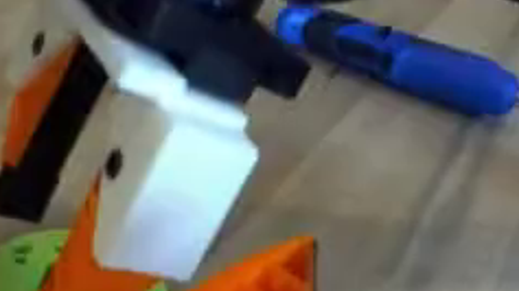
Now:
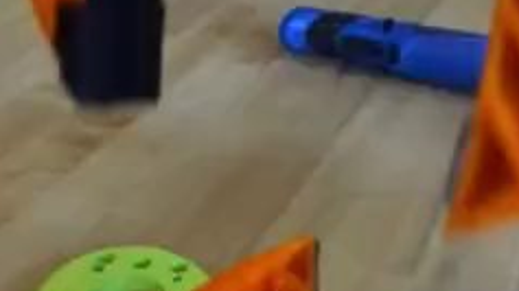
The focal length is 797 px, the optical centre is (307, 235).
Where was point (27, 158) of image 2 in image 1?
[9, 113]
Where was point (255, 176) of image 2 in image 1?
hidden
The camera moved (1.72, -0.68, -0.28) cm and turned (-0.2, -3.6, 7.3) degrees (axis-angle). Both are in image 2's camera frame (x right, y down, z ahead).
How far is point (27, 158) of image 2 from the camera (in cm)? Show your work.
In image 1: (9, 113)
Lens distortion: small
With the camera's turn undone = (9, 113) rotated by (0.2, 3.6, -7.3) degrees = (52, 148)
Shift in x = 52 - 27 = 25 px
Pixels from centre = 52 - 307 = -255 px
Depth = (focal length × move right - pixels from centre × move ahead) / shift = (797 × 1.72 - (-255) × (-0.28)) / 25 = (1370.84 - 71.4) / 25 = 1299.44 / 25 = 52.0 cm
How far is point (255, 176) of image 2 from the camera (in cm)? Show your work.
In image 1: hidden, so can't triangulate
Depth by eye ≈ 52.9 cm
